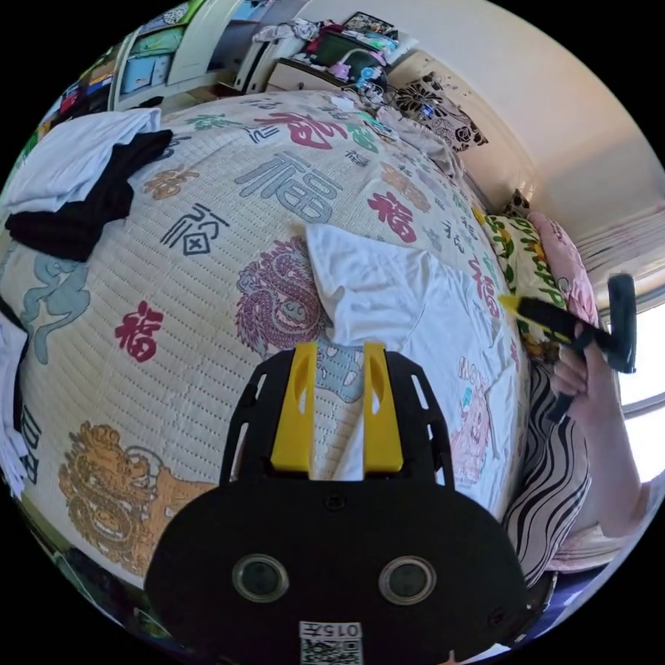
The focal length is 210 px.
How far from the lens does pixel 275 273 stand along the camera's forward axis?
9.26 inches

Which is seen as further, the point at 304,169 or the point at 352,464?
the point at 304,169

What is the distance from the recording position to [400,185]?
490mm

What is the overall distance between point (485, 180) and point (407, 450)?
7.011ft

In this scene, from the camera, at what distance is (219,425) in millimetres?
169

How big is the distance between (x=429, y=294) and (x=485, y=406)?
1.027 feet

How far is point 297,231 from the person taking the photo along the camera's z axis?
0.271 m

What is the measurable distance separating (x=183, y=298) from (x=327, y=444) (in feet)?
0.718

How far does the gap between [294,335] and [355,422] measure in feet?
0.416

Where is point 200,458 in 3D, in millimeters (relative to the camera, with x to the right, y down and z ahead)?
(-127, 118, 151)

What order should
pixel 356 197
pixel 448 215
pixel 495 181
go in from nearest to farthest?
pixel 356 197 < pixel 448 215 < pixel 495 181

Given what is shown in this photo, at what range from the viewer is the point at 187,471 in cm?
14.1

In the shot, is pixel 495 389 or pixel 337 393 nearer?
pixel 337 393

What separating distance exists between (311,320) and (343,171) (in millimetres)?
366

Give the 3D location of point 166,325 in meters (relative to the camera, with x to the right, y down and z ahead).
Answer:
(-0.163, -0.008, 0.166)

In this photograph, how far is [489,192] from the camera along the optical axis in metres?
1.229

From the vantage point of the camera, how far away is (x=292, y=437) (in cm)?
6.8

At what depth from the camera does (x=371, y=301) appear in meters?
0.297

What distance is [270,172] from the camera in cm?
27.4

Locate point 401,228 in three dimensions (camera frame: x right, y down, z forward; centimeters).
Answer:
(14.8, -22.8, 40.4)

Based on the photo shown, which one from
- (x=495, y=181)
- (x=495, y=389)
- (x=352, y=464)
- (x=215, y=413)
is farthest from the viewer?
(x=495, y=181)

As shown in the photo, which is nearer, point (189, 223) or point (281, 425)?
point (281, 425)

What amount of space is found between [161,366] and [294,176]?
34.6 cm
